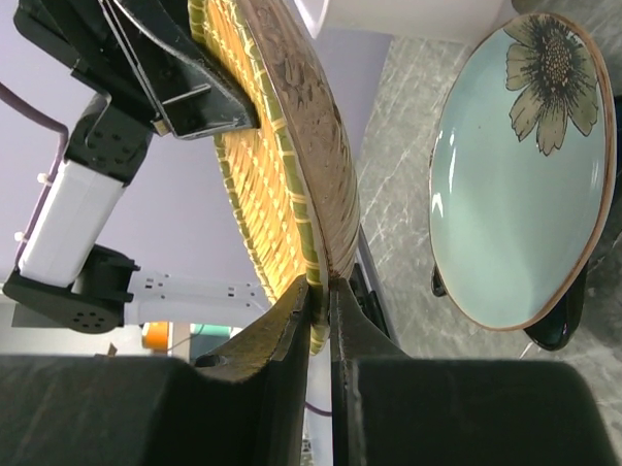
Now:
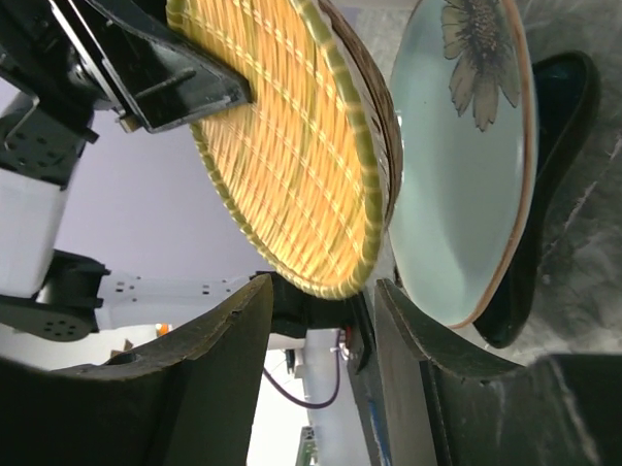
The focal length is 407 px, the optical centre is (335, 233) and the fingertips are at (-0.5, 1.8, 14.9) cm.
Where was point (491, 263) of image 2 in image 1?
[558, 271]
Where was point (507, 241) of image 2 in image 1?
[584, 251]
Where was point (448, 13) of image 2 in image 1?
[515, 50]
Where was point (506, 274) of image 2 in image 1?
[574, 281]
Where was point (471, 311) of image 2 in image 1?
[533, 316]
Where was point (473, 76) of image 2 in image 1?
[539, 107]
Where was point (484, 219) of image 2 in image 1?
[548, 232]
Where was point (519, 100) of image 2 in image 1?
[594, 130]
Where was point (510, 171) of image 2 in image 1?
[581, 192]
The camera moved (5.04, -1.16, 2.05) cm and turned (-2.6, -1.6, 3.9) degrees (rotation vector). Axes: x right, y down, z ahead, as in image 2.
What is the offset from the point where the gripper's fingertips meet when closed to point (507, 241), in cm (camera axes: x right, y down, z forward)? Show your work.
Match in image 1: (584, 251)
Lens distortion: small
Without the rotation = (584, 251) rotated by (2.6, 1.6, -3.9) degrees = (600, 215)
Shift in x = 600 - 507 = 93 px
Pixels from centre = 600 - 335 = 265 px
Depth = (focal length * move right - pixels from centre * move ahead) / shift = (407 * 5.04 - 265 * 2.05) / 93 = (2051.28 - 543.25) / 93 = 1508.03 / 93 = 16.2 cm
Right of the camera = (x - centre x) * depth / focal length = (507 - 335) * 16.2 / 407 = 6.8 cm
Down from the camera = (y - centre y) * depth / focal length = (241 - 233) * 16.2 / 407 = 0.3 cm
From the fingertips = (right, down, depth) - fingertips = (6.8, 0.3, 16.2) - (-0.5, 1.8, 14.9) = (7.3, -1.5, 1.3) cm
Is that point where the fingertips would close? no
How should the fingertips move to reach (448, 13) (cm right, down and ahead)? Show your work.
Match in image 1: (515, 50)
Lens distortion: small
Without the rotation = (515, 50) rotated by (2.6, 1.6, -3.9) degrees = (519, 12)
Shift in x = 519 - 448 = 71 px
Pixels from centre = 519 - 335 = 184 px
Depth = (focal length * move right - pixels from centre * move ahead) / shift = (407 * 5.04 - 184 * 2.05) / 71 = (2051.28 - 377.2) / 71 = 1674.08 / 71 = 23.6 cm
Right of the camera ≈ 6.6 cm
Down from the camera ≈ -13.0 cm
From the fingertips = (right, down, depth) - fingertips = (6.6, -13.0, 23.6) - (-0.5, 1.8, 14.9) = (7.1, -14.8, 8.7) cm
Is that point where the fingertips would close? no
